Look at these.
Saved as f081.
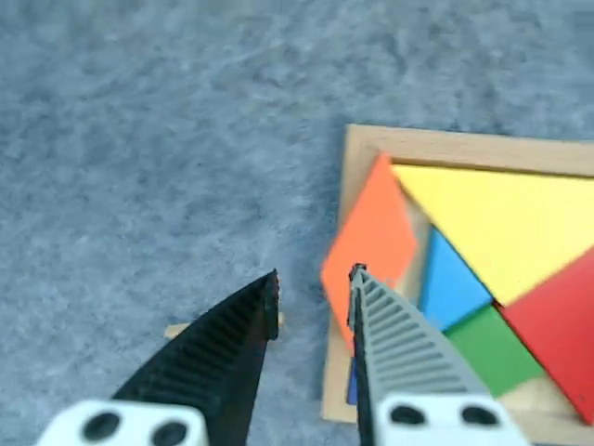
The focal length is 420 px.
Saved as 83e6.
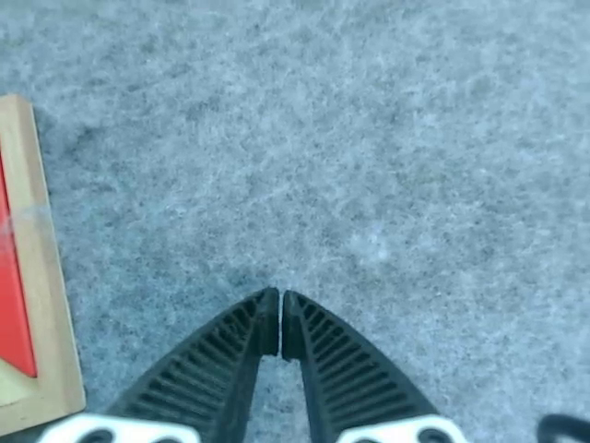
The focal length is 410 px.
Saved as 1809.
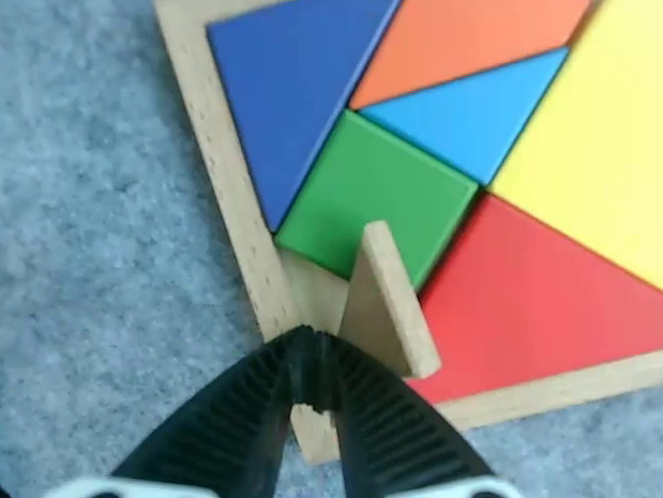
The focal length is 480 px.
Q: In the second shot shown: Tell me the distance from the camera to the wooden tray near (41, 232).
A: ~149 millimeters
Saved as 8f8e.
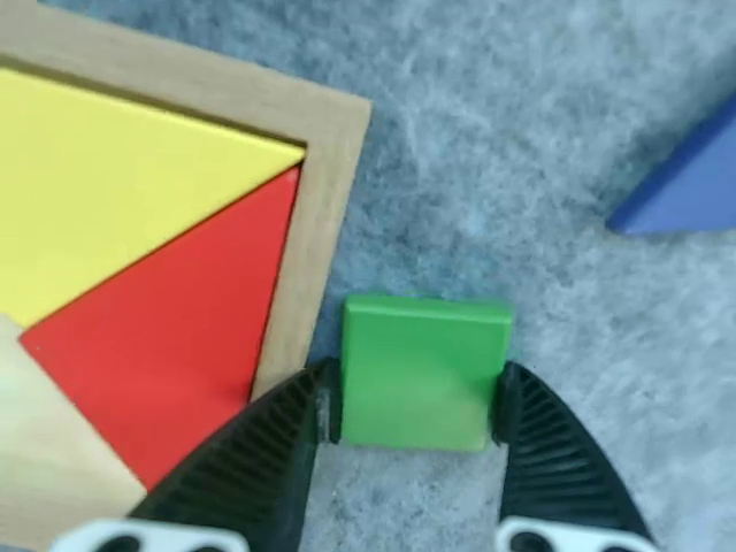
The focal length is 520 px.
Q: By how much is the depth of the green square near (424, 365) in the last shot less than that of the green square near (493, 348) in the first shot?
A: 53 millimeters
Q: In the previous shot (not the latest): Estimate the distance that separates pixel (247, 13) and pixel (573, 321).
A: ~102 millimeters
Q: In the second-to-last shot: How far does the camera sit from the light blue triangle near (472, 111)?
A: ~105 millimeters
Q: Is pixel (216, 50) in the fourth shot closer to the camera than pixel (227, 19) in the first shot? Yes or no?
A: Yes
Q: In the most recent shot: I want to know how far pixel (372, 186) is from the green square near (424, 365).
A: ~39 millimeters
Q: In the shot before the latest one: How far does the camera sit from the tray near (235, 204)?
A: ~113 millimeters
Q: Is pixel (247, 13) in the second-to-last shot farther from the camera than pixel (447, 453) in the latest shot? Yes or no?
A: No
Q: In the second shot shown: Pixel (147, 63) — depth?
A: ~164 millimeters
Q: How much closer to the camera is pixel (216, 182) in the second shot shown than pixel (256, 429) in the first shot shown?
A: 40 millimeters
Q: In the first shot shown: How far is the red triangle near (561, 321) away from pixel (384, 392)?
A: ~114 millimeters
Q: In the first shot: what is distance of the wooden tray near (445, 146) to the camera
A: ~142 millimeters
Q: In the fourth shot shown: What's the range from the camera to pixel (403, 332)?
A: ~106 millimeters
